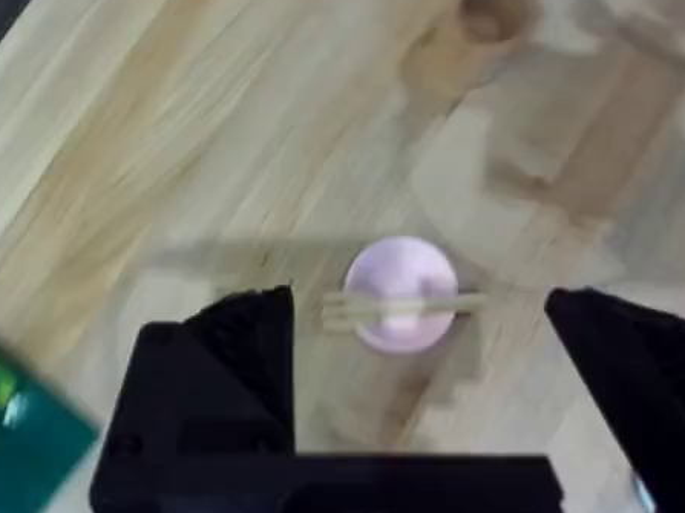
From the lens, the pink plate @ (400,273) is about 0.40m away.
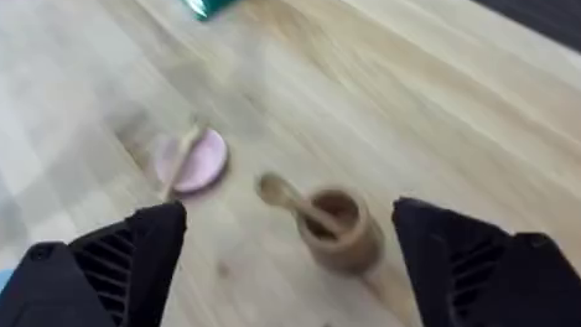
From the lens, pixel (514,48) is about 0.47m away.
